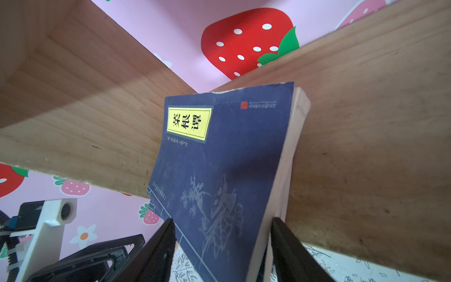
**Question:** right shift needed to reach the navy book at (210, 186)? True or false?
**Answer:** false

**Question:** Where's the yellow label at (188, 120) relative to the claw, left or right?
**Answer:** left

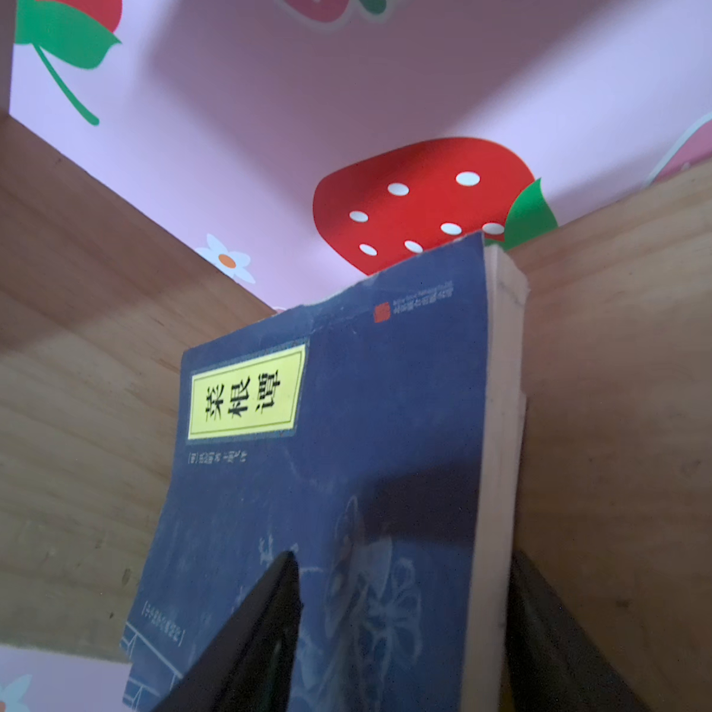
**Question:** right shift needed to reach the navy book at (349, 428)? True or false?
**Answer:** false

**Question:** Where's the yellow label at (246, 396) relative to the claw, left or right?
**Answer:** left

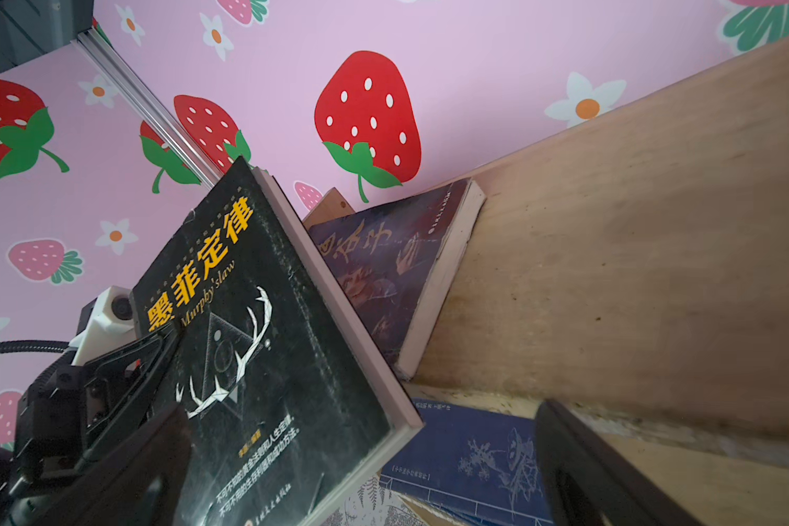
**Question:** right shift needed to reach the black book at (279, 378)? True or false?
**Answer:** false

**Question:** Where's the navy book at (464, 466) relative to the claw, left or right?
**Answer:** right

